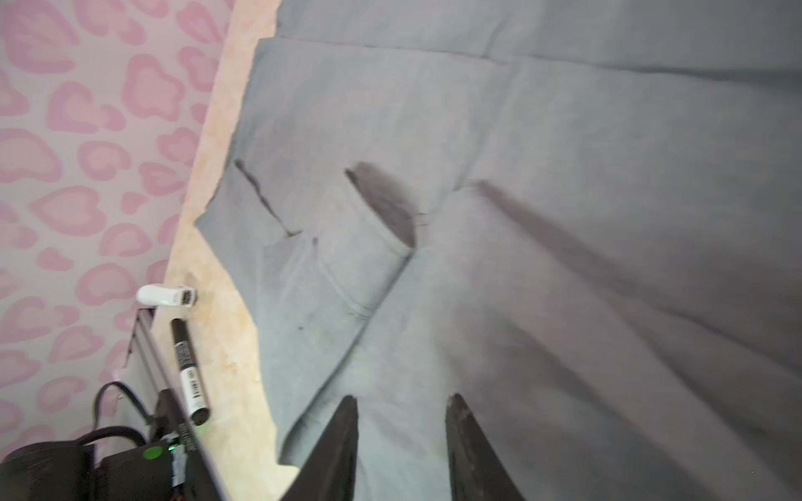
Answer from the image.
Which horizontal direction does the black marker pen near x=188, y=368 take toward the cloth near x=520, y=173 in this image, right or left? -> Right
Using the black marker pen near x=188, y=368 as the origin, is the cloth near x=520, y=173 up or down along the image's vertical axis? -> Up
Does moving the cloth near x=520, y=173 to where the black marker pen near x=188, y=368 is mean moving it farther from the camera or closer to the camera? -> Farther
